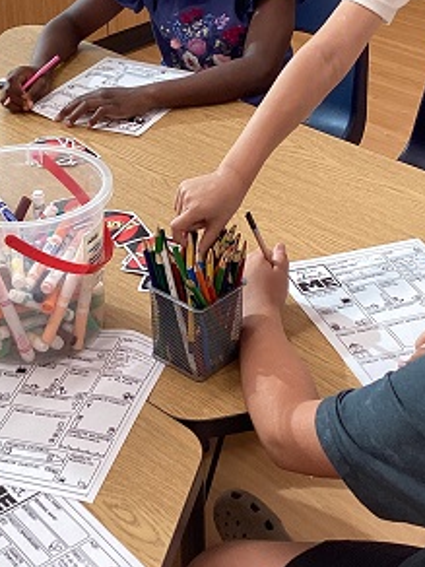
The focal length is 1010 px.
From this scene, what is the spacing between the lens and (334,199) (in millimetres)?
1501

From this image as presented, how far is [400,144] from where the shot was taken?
3.22m

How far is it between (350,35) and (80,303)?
57cm

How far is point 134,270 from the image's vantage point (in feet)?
4.43

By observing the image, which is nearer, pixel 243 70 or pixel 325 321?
pixel 325 321

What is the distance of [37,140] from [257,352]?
699 mm

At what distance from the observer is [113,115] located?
1741 mm

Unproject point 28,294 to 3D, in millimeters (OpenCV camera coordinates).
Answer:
(-211, 12, 1156)

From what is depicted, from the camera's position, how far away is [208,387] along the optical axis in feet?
3.81

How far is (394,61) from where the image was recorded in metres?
3.80

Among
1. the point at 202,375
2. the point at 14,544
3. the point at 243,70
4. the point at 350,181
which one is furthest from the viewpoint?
the point at 243,70

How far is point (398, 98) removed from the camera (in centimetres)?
352

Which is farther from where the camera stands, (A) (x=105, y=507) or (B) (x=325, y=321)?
(B) (x=325, y=321)

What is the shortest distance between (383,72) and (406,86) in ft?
0.49

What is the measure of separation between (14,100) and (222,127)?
0.38 m

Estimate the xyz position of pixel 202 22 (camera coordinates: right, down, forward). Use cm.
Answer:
(-2, -57, 216)

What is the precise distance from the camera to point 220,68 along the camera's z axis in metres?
1.84

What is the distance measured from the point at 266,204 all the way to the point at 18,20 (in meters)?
1.95

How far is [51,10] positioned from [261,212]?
204 centimetres

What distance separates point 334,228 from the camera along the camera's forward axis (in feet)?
4.70

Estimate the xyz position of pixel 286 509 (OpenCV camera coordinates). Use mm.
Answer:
(131, 405, 1879)

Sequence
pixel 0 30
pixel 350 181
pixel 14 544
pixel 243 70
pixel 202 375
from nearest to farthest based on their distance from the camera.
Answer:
pixel 14 544
pixel 202 375
pixel 350 181
pixel 243 70
pixel 0 30
